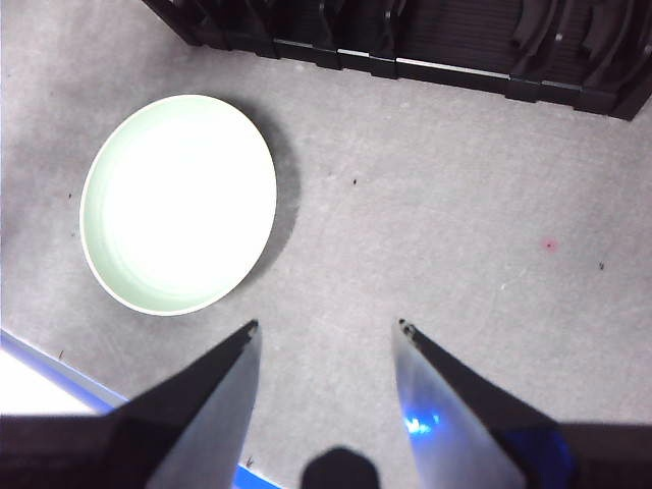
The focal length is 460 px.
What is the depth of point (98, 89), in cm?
48.8
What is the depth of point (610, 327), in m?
0.323
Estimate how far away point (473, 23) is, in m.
0.375
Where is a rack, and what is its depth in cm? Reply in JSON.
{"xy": [428, 41], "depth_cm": 38.3}
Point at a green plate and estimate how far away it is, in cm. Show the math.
Position in the image: (178, 204)
Endpoints: (100, 283), (256, 127)
Apparent span = sqrt((256 - 100)^2 + (283 - 127)^2) = 221 px
Real span: about 20.0 cm
Distance = focal length * real span / apparent span = 460 * 20.0 / 221 = 41.6 cm
